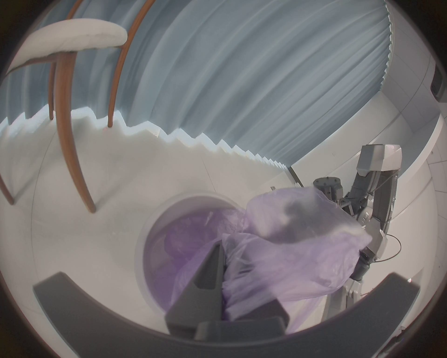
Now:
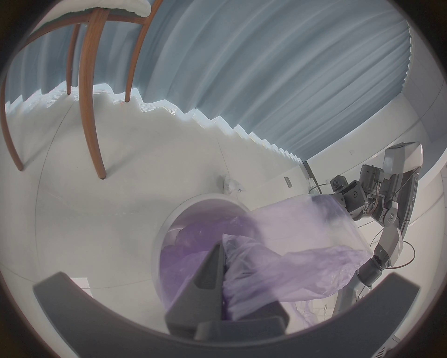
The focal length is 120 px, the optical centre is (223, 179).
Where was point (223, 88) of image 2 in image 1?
[205, 108]
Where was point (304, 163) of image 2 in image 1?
[289, 169]
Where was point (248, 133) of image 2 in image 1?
[231, 147]
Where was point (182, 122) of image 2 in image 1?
[166, 143]
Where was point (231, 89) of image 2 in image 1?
[213, 108]
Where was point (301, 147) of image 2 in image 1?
[285, 154]
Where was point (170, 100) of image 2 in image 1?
[153, 122]
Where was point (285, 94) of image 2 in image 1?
[266, 108]
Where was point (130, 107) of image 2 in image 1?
[113, 132]
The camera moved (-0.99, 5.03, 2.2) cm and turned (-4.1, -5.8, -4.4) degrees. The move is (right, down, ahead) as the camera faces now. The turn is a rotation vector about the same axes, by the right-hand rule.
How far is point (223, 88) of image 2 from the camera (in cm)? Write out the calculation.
Match in image 1: (205, 108)
Lens distortion: too large to triangulate
Depth by eye ≈ 56.6 cm
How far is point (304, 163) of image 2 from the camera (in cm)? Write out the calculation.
Match in image 1: (289, 169)
Lens distortion: too large to triangulate
Depth by eye ≈ 211.8 cm
